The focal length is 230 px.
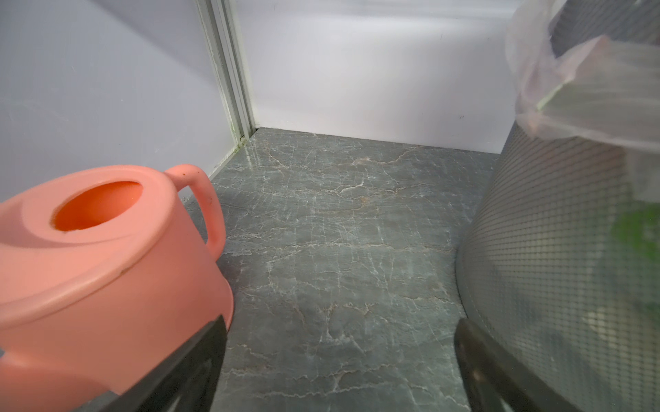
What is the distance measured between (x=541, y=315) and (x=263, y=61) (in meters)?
0.46

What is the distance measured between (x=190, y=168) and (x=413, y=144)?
1.141 feet

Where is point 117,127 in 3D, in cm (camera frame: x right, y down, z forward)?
(-23.7, -7.7, 25.3)

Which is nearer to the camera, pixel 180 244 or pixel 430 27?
pixel 180 244

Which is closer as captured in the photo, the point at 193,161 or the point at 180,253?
the point at 180,253

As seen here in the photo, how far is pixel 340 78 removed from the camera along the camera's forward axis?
0.39m

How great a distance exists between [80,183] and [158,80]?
217 mm

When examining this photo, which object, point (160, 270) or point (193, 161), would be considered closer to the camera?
point (160, 270)

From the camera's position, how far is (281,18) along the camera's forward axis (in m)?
0.35

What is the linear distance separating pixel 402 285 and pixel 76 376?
0.735 ft

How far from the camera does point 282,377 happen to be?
0.562ft

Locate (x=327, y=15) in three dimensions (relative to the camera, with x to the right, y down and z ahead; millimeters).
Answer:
(-11, -258, 341)

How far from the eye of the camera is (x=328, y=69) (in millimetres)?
384

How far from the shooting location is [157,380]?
0.06 metres

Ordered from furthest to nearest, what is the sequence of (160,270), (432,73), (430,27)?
(432,73), (430,27), (160,270)

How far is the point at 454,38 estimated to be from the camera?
1.071 feet

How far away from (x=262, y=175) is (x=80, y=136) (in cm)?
18.6

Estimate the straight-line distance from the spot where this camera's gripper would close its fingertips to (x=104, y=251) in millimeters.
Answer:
108

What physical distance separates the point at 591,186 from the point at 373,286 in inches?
6.42

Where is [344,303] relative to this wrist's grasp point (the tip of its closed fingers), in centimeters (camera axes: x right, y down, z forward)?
(1.0, 3.4, 11.6)

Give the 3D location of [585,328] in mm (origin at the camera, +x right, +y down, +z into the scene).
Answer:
(126, 59, 117)

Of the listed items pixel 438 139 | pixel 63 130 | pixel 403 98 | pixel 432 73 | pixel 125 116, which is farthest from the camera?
pixel 438 139

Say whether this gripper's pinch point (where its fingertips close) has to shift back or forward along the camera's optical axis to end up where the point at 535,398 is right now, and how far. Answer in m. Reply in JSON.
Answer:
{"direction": "back", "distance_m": 0.036}

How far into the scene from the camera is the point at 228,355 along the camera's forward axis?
181 mm

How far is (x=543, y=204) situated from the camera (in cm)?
12.9

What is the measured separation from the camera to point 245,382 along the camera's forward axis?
169mm

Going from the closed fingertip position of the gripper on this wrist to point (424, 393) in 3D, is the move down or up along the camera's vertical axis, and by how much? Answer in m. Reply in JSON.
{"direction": "down", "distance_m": 0.076}
